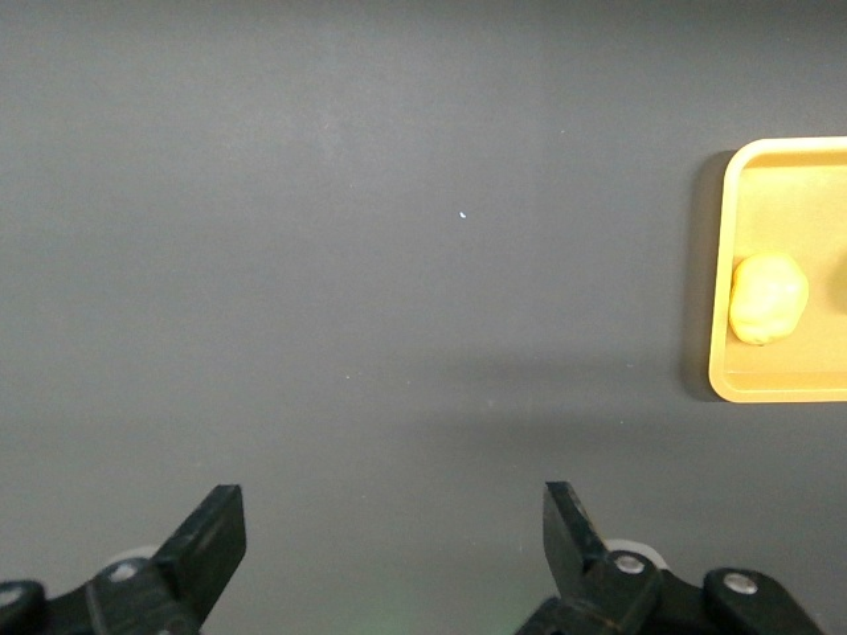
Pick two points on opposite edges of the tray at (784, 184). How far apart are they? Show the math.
Physical size ≈ 26.5 cm
Edges: (778, 139), (778, 401)
Apparent size = 401 − 139 = 262 px
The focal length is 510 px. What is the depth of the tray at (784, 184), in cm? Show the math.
Depth = focal length × physical size / apparent size = 510 × 26.5 / 262 = 51.6 cm
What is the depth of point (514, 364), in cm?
56.1
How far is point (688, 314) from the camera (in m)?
0.544
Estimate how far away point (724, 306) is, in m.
0.513
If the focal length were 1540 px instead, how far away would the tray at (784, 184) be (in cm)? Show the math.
Depth = focal length × physical size / apparent size = 1540 × 26.5 / 262 = 155.8 cm
